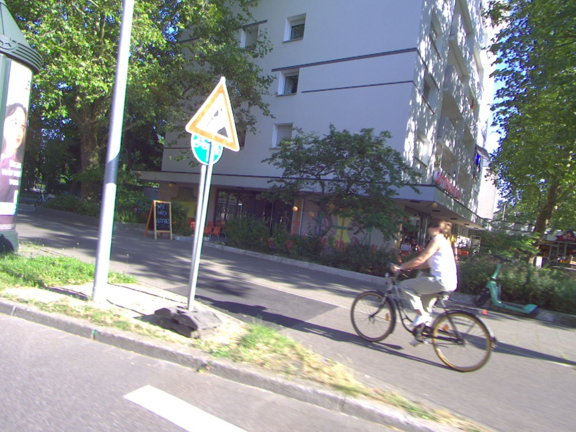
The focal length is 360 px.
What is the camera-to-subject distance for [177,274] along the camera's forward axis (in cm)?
760

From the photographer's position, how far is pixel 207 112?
4241 millimetres

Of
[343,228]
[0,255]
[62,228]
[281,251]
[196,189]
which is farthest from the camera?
[196,189]

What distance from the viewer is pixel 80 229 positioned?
13.8 m

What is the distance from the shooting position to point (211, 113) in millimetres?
4330

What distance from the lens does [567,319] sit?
6.81 metres

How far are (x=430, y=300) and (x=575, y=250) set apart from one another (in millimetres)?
43506

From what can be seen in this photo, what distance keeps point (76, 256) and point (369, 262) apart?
7.16 m

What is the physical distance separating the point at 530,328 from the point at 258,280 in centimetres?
534

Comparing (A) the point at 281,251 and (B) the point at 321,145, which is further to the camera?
(A) the point at 281,251

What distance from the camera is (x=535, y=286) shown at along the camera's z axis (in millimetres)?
7279

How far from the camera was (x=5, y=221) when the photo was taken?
7.90 m

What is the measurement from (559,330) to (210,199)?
720 inches

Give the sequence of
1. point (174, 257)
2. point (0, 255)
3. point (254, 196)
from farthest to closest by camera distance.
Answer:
point (254, 196)
point (174, 257)
point (0, 255)

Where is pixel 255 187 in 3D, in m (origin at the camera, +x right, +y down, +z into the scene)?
(-1.54, -1.30, 17.23)

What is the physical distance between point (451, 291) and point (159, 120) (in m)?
12.7

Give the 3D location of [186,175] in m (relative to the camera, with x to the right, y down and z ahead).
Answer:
(-5.61, -2.14, 20.08)

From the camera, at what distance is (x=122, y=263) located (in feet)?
26.9

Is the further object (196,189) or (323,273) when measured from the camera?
(196,189)

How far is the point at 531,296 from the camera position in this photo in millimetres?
7372

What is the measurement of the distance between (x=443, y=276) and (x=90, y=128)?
17.8 m

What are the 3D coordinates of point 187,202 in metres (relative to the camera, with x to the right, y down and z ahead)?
(-6.27, -0.83, 22.69)

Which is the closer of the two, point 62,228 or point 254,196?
point 62,228
